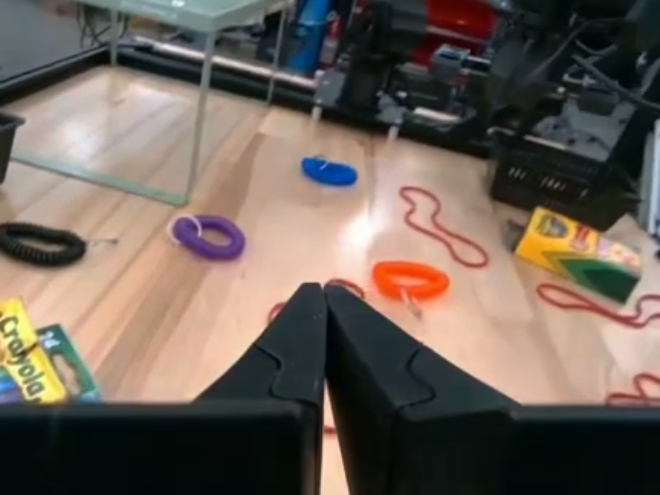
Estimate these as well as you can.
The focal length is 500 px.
Input: Is the black coil left or right of the robot hand?
Output: left
Input: How far is the black coil in front of your fingers, counting only the gripper's forward direction (mm)? Leave out the unit.
Output: 207
